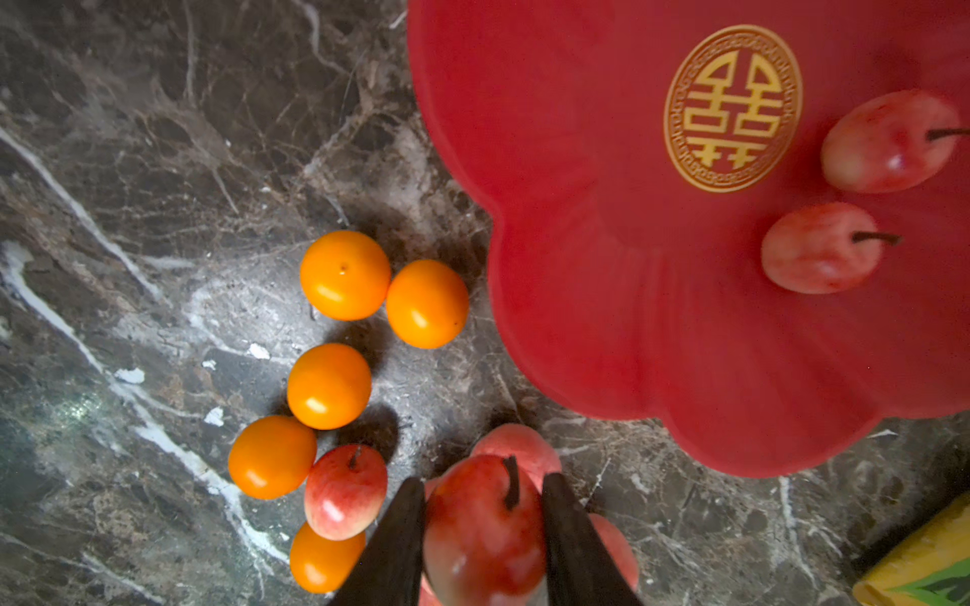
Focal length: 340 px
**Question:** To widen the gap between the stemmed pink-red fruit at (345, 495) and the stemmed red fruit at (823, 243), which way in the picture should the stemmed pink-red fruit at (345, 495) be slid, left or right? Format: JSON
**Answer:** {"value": "left"}

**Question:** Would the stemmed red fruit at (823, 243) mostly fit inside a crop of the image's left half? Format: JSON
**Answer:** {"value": "no"}

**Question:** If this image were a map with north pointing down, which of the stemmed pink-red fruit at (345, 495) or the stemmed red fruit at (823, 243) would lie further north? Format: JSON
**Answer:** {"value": "the stemmed pink-red fruit"}

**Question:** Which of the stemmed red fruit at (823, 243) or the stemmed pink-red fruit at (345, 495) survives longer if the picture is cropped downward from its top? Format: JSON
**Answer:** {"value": "the stemmed pink-red fruit"}

